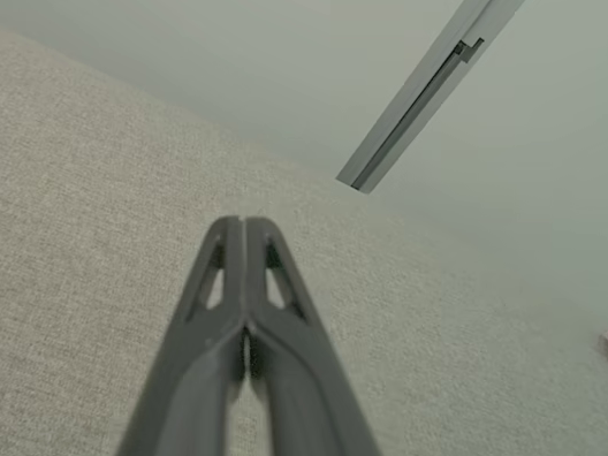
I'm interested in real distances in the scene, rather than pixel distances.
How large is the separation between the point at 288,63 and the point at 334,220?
36.2 cm

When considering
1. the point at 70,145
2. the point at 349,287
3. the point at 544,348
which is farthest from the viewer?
the point at 544,348

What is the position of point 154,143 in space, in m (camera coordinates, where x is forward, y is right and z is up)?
(0.359, -0.097, 0.055)

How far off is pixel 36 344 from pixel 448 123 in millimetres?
688

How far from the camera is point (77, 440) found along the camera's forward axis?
0.184 m

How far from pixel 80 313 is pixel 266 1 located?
0.534 m

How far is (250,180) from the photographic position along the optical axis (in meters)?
0.386

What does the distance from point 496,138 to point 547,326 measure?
0.410 m

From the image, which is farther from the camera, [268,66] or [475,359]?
[268,66]

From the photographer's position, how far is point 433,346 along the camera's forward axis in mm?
343

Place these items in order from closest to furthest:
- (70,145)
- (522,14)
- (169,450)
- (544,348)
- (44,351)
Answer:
(169,450)
(44,351)
(70,145)
(544,348)
(522,14)

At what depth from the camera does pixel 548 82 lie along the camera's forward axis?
76.7cm

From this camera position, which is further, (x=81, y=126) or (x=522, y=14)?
(x=522, y=14)

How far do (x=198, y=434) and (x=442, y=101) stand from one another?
2.492ft

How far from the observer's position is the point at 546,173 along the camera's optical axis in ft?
2.800

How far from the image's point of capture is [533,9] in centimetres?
70.8

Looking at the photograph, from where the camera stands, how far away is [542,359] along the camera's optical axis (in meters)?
0.410

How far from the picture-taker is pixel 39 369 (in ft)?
0.636

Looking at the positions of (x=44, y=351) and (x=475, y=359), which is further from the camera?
(x=475, y=359)

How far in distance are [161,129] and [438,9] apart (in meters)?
0.450

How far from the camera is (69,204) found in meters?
0.263

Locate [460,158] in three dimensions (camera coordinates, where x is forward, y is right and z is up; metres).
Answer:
(0.824, 0.223, 0.101)

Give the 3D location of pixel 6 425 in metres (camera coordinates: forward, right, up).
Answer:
(0.174, -0.095, -0.063)
